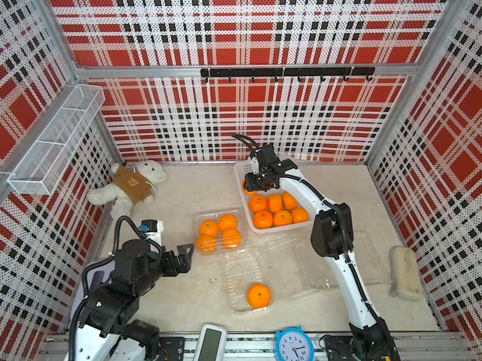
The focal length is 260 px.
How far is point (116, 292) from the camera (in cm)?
52.8
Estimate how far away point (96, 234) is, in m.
1.05
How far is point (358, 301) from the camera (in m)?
0.65
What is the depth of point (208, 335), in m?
0.74
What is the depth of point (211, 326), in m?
0.76
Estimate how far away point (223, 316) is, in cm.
81.2
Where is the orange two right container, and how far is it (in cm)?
(262, 219), 97.5 cm
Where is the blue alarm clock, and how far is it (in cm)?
(294, 348), 72.9 cm
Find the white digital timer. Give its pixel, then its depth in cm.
(210, 346), 71.9 cm
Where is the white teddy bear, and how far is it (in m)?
(130, 185), 1.052 m
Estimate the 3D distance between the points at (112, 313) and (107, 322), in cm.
1.5
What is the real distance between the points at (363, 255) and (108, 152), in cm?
112.3
